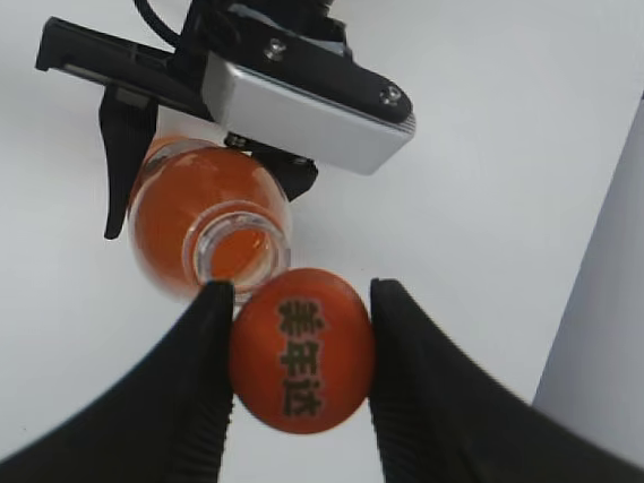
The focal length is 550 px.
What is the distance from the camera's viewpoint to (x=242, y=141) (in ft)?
0.782

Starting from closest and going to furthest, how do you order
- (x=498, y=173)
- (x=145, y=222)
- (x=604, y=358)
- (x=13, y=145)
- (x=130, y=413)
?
(x=130, y=413)
(x=145, y=222)
(x=13, y=145)
(x=498, y=173)
(x=604, y=358)

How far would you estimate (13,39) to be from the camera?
320 mm

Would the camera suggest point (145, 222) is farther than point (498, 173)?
No

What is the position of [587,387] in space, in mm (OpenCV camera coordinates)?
(285, 156, 617)

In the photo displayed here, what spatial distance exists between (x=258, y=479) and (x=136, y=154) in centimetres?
28.4

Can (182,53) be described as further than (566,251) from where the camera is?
No

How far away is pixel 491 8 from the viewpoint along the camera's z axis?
44.9 centimetres

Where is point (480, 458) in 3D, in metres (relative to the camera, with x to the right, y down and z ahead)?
(0.017, 0.024, 0.064)

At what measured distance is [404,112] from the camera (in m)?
0.196

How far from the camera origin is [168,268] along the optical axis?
0.191 metres

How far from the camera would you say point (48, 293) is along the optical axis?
34.9cm

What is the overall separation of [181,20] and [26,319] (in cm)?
21.3

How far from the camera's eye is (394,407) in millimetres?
97

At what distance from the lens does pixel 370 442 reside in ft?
1.520

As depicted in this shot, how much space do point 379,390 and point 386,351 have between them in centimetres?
1.1

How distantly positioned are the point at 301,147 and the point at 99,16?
0.723 feet

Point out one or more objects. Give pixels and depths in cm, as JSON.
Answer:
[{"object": "cap", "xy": [301, 350], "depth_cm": 10.0}]
